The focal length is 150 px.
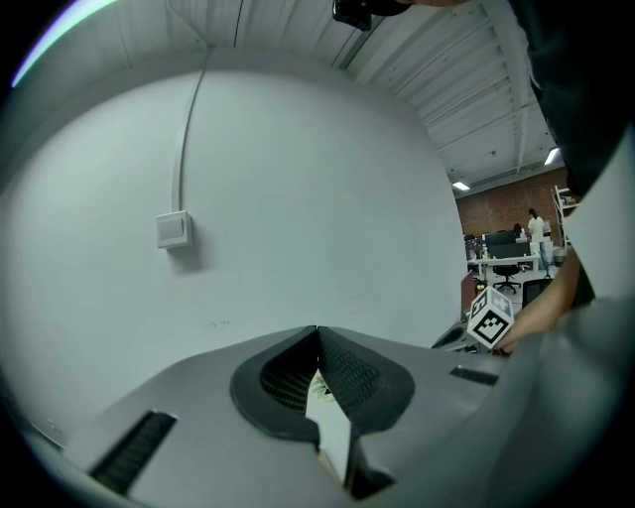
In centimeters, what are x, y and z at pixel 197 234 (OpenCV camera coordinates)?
(-33.4, -5.3, 34.7)

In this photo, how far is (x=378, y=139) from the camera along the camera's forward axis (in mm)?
703

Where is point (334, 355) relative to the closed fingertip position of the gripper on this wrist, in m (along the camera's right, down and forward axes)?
(0.002, 0.011, -0.027)

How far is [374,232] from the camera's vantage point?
601mm

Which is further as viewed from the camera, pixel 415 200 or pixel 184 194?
pixel 415 200

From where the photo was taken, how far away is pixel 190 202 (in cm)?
34.0

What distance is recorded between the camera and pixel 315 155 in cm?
51.9

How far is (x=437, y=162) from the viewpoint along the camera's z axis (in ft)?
3.532

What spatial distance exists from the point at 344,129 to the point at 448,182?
132.5 centimetres

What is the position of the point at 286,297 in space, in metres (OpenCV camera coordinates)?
(-0.097, 0.131, 0.433)

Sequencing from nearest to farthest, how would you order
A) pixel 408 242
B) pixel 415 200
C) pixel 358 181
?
pixel 358 181 → pixel 408 242 → pixel 415 200

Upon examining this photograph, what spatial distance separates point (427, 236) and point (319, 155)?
76.3cm

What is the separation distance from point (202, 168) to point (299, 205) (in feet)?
1.100

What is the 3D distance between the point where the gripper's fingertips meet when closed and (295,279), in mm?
349

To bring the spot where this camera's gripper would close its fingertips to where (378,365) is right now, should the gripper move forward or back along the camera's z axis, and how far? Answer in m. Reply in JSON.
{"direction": "back", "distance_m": 0.054}

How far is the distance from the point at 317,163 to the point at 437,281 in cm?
98.1

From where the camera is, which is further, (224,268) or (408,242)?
(408,242)

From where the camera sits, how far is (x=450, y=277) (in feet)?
3.056

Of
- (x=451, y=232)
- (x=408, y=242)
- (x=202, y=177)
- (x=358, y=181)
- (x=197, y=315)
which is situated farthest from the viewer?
(x=451, y=232)

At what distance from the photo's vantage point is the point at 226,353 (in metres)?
0.063

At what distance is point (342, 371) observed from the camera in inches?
2.95

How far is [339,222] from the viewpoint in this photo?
0.534 metres

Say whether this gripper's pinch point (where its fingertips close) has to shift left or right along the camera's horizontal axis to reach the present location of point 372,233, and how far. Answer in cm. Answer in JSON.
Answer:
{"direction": "right", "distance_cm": 21.6}

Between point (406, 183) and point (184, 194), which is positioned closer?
point (184, 194)

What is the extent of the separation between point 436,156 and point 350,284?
1.612 m

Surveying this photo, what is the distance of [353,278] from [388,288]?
0.658 feet

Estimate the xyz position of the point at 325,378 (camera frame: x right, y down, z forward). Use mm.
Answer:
(6, 94, 92)
